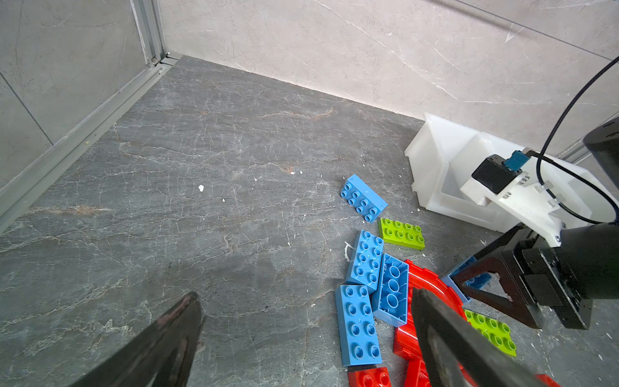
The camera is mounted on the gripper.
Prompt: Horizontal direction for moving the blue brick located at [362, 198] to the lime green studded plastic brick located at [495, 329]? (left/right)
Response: Right.

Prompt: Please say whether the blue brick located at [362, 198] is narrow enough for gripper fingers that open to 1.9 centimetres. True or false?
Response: False.

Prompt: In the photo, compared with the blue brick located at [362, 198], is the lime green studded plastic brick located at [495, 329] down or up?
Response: Down.

